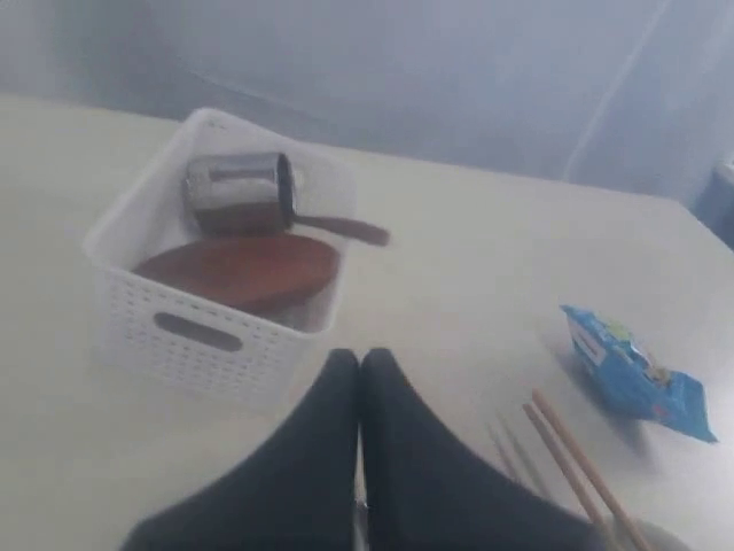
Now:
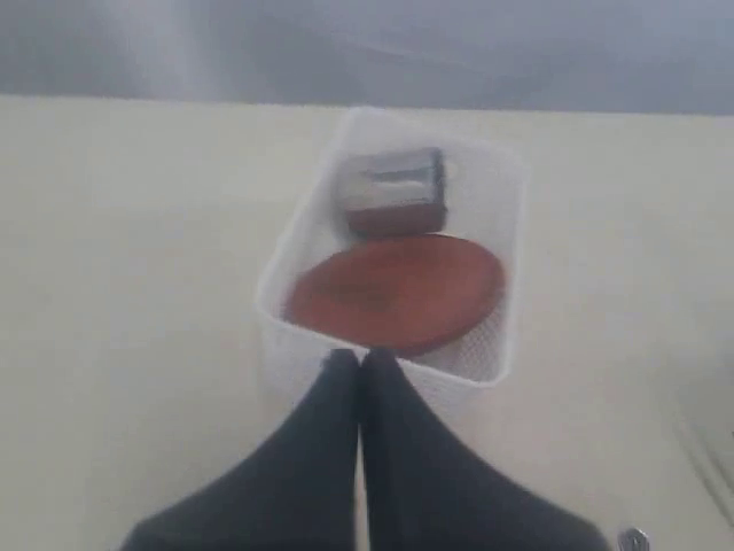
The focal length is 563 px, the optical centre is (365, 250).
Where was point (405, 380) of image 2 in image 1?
on the gripper
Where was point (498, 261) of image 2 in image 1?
[336, 251]
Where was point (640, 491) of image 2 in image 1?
hidden
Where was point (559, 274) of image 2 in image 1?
[396, 281]
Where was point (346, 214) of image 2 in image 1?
[195, 210]
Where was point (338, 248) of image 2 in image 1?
[186, 241]
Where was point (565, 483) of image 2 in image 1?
hidden
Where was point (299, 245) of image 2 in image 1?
[142, 233]
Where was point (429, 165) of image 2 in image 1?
[276, 166]
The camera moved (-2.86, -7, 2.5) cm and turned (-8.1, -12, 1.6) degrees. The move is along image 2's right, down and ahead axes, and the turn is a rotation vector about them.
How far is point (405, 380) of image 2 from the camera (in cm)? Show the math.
In image 1: it moves with the camera, so can't triangulate
Depth by eye: about 10.0 cm
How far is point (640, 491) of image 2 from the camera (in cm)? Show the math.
In image 1: hidden, so can't triangulate
Depth by eye: about 37.5 cm
